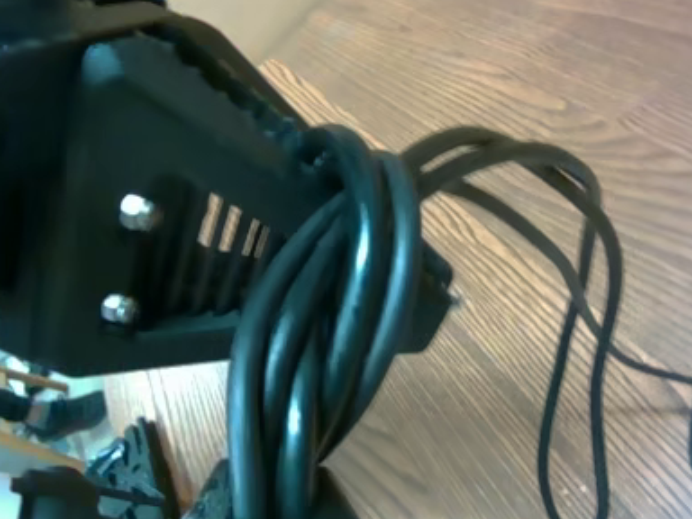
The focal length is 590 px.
[request] Can you measure the surface at (337, 509) to the surface at (157, 330)?
[reply] About 0.053m.
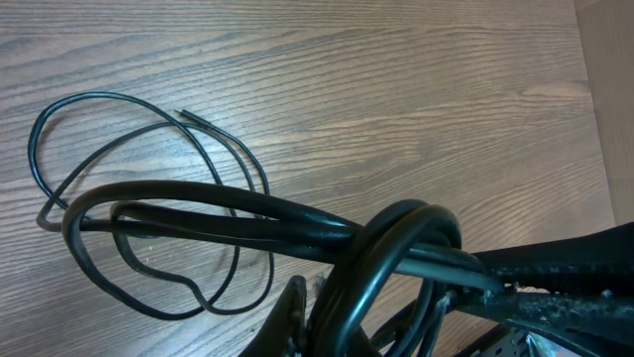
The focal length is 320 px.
[request] Can you measure the surface at (571, 305) to the surface at (160, 127)?
[reply] About 0.332m.
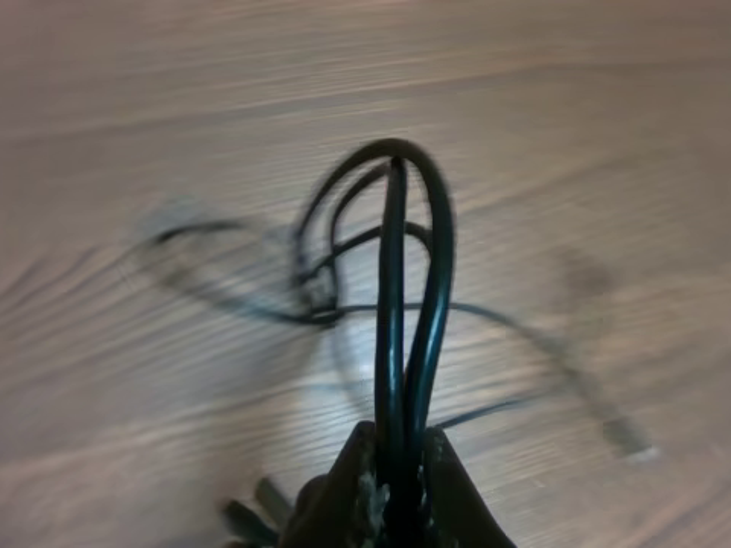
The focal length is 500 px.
[request] Can you measure the surface at (667, 265) to the surface at (8, 341)?
[reply] About 0.487m.
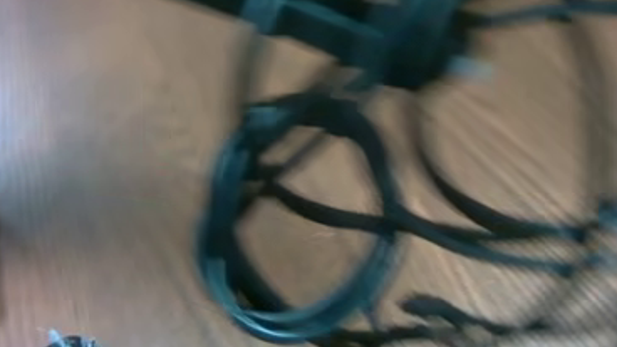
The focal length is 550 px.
[request] Can you measure the surface at (321, 243) to the surface at (408, 165)?
[reply] About 0.111m.
